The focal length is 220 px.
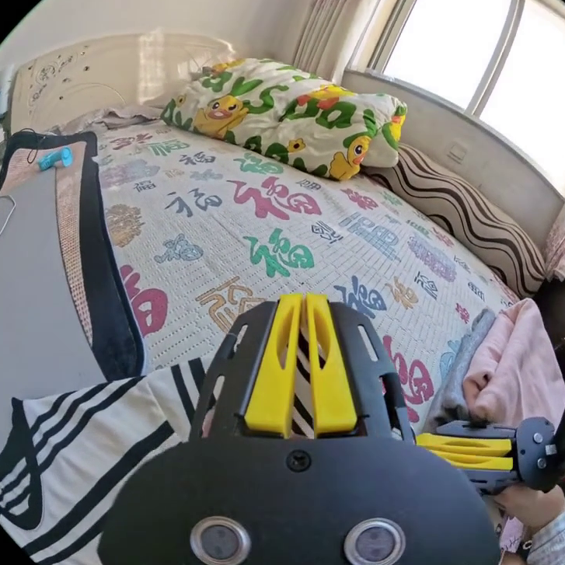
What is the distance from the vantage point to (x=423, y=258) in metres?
0.574

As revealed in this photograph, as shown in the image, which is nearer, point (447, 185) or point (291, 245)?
point (291, 245)

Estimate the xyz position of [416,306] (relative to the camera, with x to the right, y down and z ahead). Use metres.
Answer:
(0.286, 0.051, 0.412)

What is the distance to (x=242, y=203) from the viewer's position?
20.55 inches

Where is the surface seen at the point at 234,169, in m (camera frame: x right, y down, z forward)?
(-0.168, -0.379, 0.674)

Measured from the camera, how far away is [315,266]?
1.354 feet

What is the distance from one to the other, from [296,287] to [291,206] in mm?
288

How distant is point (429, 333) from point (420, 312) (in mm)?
52

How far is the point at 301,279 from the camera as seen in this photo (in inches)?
15.06

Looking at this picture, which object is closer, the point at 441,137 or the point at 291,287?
the point at 291,287

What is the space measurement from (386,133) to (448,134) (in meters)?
0.684

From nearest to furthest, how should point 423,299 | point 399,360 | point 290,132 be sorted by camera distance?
point 399,360 < point 423,299 < point 290,132

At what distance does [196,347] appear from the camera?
26.3 centimetres

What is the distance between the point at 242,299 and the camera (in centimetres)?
32.9

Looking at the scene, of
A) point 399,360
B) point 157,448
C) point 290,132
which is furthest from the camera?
point 290,132

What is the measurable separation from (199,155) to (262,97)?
43.6 cm

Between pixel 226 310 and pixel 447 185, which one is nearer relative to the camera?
pixel 226 310

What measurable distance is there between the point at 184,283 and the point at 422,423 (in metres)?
0.422

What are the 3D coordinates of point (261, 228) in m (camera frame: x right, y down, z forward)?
(-0.046, -0.116, 0.462)

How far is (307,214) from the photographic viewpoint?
1.808 ft

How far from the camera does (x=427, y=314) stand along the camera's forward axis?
40.7cm

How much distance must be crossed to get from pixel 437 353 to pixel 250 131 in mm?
1022

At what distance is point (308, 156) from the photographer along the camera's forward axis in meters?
0.768
